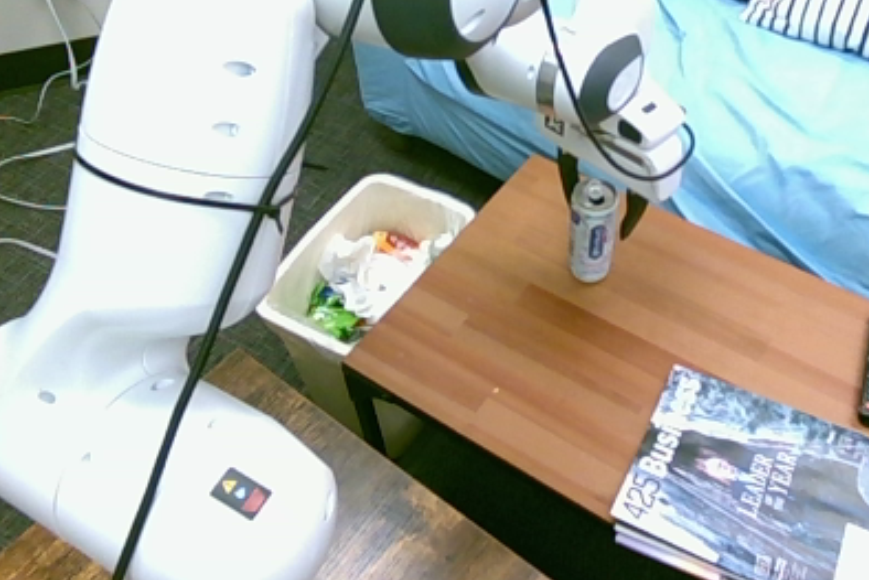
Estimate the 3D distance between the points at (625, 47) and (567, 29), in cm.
5.8
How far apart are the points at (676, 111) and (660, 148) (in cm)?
4.5
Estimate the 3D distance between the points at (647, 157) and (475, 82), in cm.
20.7
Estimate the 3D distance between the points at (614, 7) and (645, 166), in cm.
19.6
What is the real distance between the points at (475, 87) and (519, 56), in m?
0.066
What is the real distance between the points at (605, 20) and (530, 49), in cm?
7.7
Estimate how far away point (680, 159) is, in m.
0.962
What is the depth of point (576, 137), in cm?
103.0
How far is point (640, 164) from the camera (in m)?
0.967
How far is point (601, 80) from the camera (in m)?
0.818
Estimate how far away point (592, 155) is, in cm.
102.4
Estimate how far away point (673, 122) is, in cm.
93.6
